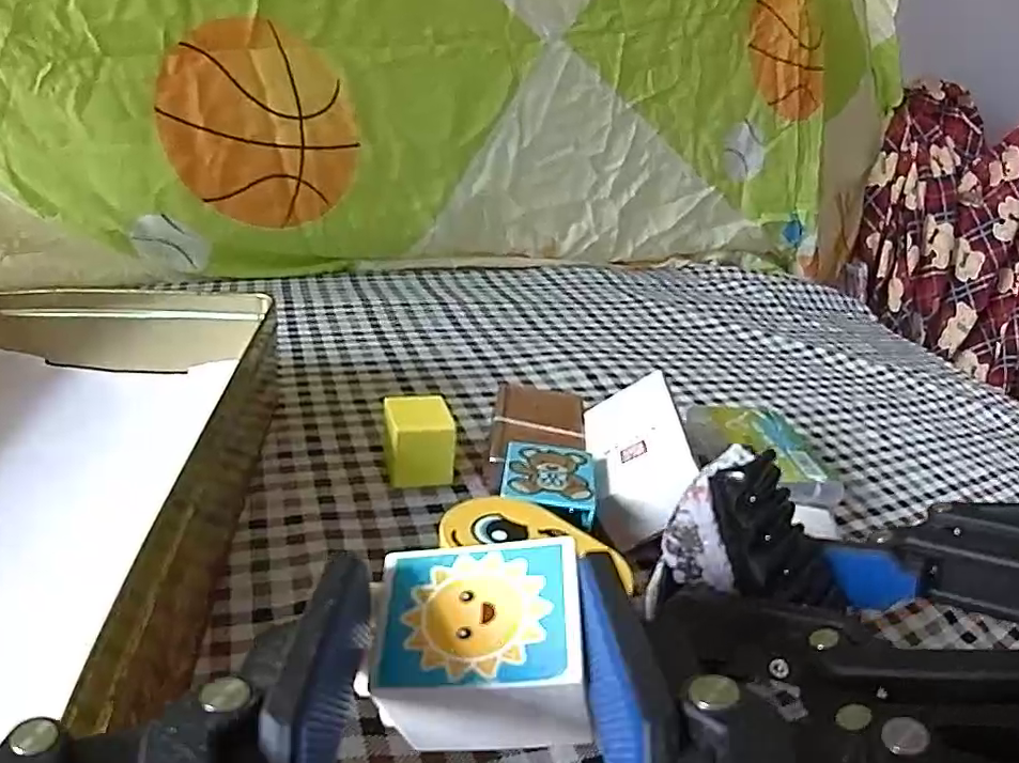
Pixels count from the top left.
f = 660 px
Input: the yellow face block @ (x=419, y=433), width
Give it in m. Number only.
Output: 0.028
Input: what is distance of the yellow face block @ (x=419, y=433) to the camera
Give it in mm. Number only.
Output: 255
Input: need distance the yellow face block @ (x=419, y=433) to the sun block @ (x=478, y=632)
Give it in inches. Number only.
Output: 5.9
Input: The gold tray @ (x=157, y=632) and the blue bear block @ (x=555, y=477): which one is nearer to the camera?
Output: gold tray
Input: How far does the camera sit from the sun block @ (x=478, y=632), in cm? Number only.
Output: 11.0
